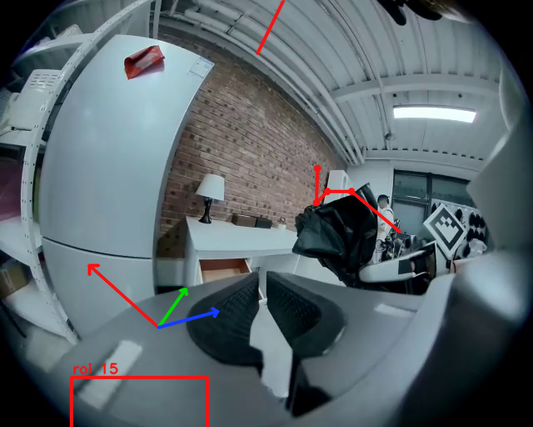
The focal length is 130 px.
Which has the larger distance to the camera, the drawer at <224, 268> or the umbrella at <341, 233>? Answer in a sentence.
Seen from the camera, of the drawer at <224, 268> and the umbrella at <341, 233> the further one is the drawer.
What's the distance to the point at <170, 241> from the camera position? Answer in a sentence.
The estimated depth of the point at <170, 241> from the camera is 87.9 cm.
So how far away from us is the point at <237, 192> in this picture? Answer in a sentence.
The point at <237, 192> is at a depth of 118.8 cm.
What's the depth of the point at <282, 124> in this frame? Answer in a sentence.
The point at <282, 124> has a depth from the camera of 136.1 cm.
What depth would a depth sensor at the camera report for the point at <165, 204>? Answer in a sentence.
The point at <165, 204> has a depth from the camera of 81.9 cm.
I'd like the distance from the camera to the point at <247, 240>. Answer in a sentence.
From the viewpoint of this photo, the point at <247, 240> is 80.0 cm away.
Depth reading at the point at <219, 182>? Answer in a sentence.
The estimated depth of the point at <219, 182> from the camera is 86.4 cm.
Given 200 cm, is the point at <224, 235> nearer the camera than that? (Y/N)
Y.
